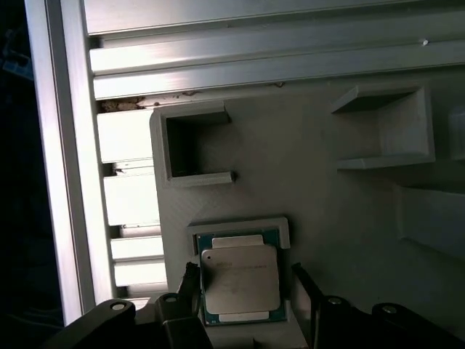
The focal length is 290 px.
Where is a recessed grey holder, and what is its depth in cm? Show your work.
Position in the image: (399, 107)
Endpoints: (378, 84), (385, 167)
Span in the image = sqrt((385 - 378)^2 + (167 - 84)^2) = 83 px
Physical span ≈ 3.8 cm
Depth = focal length * physical span / span in the image = 290 * 3.8 / 83 = 13.3 cm
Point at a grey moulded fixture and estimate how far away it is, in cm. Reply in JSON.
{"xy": [182, 129], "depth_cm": 16.0}
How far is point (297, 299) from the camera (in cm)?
13.0
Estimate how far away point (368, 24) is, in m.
0.17
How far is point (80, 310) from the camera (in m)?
0.18
